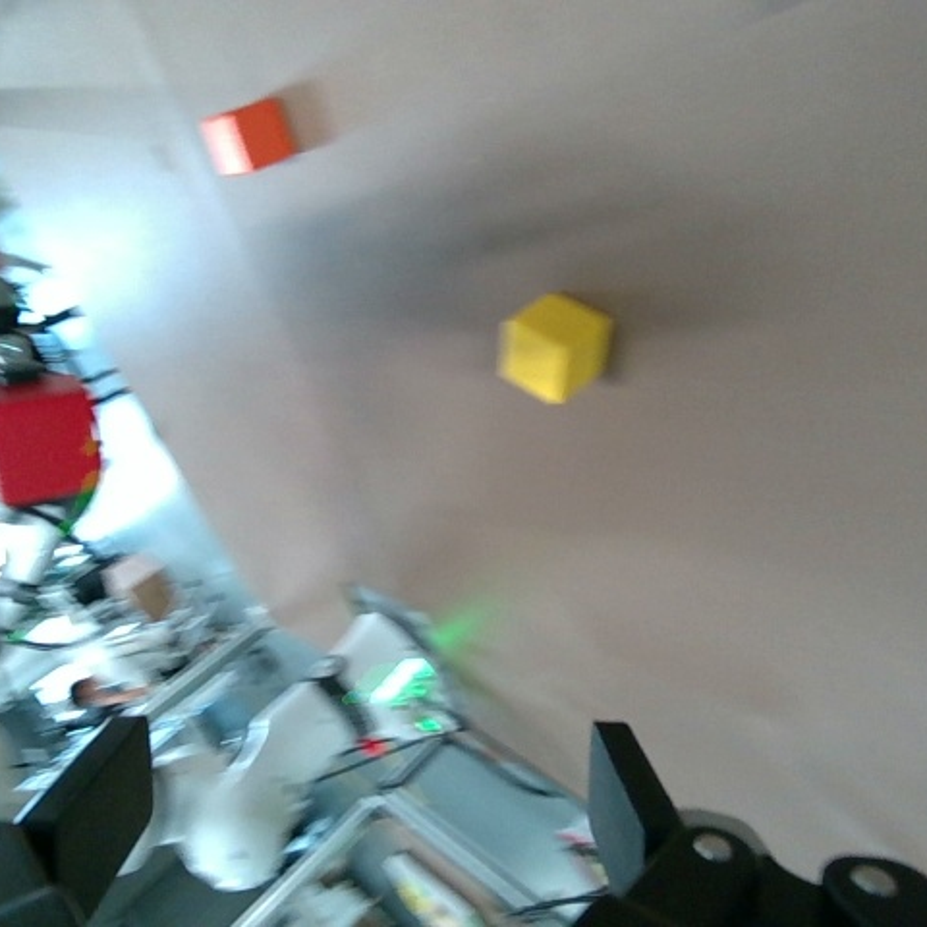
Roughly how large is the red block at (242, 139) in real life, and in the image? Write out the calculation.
True size: about 7.4 cm
Edge pixels: (208, 151), (287, 125)
Size in the image = sqrt((287 - 208)^2 + (151 - 125)^2) = 83 px
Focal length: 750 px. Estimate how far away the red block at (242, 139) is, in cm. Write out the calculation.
Distance from the camera = focal length * true size / size in the image = 750 * 7.4 / 83 = 66.9 cm
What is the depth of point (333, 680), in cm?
103.4
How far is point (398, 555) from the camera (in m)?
0.953
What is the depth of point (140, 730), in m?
0.144
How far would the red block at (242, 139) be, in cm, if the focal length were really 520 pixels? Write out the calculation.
Distance from the camera = focal length * true size / size in the image = 520 * 7.4 / 83 = 46.4 cm
